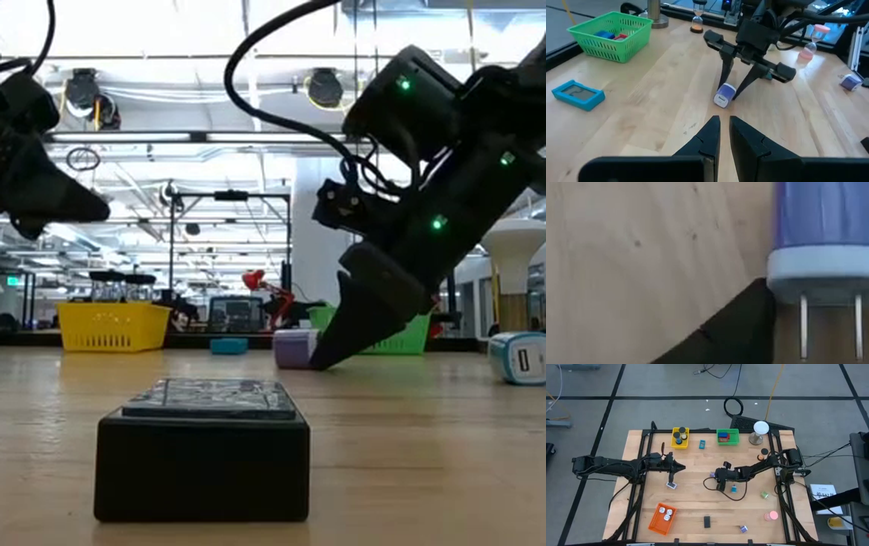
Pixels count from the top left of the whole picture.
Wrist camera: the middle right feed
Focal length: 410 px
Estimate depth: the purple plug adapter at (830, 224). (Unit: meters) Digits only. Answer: 0.081
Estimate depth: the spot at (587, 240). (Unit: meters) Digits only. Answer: 0.114
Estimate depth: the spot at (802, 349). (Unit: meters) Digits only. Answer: 0.092
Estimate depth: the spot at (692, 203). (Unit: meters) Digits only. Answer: 0.113
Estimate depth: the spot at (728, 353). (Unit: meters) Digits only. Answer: 0.068
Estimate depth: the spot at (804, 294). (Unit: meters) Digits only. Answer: 0.090
